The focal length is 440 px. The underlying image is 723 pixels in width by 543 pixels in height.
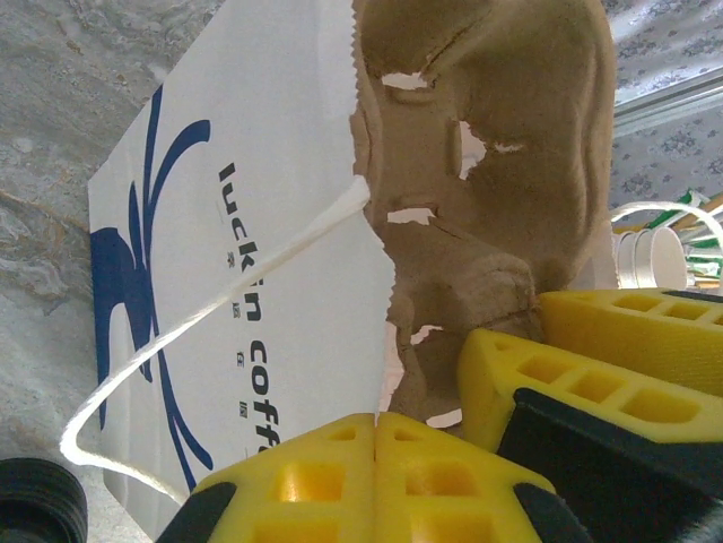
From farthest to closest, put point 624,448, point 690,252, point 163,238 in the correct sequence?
1. point 690,252
2. point 163,238
3. point 624,448

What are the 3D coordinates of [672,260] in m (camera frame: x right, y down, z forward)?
(0.331, -0.012, 0.475)

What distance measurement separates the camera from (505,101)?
144 millimetres

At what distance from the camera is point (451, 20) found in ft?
0.413

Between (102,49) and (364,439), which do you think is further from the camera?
(102,49)

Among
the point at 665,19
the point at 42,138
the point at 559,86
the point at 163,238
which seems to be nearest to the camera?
the point at 559,86

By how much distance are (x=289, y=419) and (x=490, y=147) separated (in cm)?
10.8

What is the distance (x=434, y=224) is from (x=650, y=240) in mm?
414

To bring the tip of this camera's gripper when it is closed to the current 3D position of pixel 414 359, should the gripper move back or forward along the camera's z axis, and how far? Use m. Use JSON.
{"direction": "forward", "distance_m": 0.025}

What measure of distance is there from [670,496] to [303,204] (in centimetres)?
9.0

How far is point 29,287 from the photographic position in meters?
0.295

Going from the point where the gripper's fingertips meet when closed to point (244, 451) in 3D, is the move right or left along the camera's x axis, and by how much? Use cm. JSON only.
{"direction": "left", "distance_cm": 4.0}

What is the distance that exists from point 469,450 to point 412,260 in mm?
60

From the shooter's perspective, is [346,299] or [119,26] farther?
[119,26]

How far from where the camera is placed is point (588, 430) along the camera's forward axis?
2.93 inches

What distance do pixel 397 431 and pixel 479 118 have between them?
0.362 ft

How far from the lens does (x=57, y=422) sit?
0.299 metres

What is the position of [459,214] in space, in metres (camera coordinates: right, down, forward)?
(0.031, -0.019, 0.149)

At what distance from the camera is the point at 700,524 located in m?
0.061

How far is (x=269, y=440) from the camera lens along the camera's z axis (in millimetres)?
129

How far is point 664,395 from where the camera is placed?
8.2cm

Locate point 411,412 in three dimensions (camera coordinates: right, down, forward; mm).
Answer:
(12, 36, 115)

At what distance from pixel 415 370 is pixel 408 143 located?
71 millimetres

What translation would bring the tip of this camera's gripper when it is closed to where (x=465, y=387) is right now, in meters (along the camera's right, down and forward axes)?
(0.024, -0.006, 0.020)

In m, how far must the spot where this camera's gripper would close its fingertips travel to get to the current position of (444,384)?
0.037

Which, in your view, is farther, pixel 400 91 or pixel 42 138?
pixel 42 138

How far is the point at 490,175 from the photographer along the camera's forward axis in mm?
151
